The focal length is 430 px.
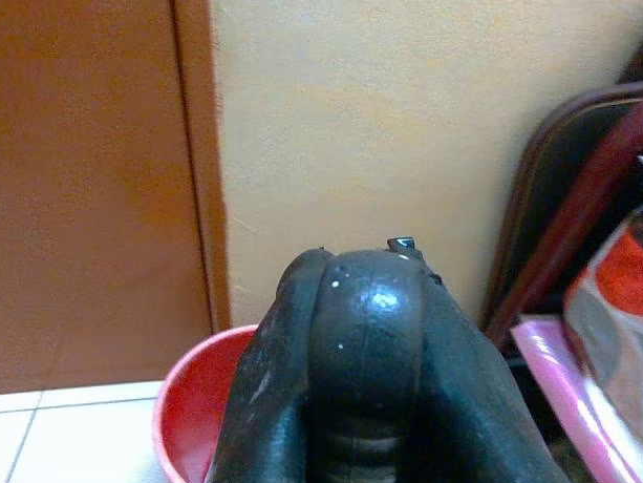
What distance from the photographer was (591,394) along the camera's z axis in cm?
56.7

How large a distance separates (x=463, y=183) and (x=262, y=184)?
0.979 feet

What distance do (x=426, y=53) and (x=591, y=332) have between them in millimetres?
440

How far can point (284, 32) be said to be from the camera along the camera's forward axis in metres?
0.465

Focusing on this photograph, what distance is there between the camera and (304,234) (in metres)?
0.662

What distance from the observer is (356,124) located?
55.0 centimetres

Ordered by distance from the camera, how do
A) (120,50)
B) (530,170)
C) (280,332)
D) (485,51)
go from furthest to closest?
1. (530,170)
2. (485,51)
3. (120,50)
4. (280,332)

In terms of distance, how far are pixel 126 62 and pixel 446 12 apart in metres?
0.362

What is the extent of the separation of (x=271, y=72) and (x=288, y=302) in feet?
1.562

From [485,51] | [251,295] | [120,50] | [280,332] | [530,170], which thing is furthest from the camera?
[251,295]

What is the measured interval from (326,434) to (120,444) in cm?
88.9

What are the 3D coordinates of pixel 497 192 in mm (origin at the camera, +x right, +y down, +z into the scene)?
(275, -76, 656)

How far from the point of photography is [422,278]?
68 millimetres

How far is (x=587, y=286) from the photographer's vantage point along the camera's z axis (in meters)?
0.590

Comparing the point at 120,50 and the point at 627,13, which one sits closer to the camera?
the point at 120,50

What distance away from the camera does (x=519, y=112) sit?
0.574 m

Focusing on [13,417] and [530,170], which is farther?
[13,417]

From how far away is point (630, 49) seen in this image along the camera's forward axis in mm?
544

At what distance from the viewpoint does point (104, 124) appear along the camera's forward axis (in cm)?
50.7

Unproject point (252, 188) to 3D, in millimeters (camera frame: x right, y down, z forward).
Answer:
(-97, -74, 594)

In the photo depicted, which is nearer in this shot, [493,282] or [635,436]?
[635,436]

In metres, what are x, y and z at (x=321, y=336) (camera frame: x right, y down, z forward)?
(0.000, 0.013, 0.060)

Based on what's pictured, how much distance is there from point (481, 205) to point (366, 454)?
2.167ft
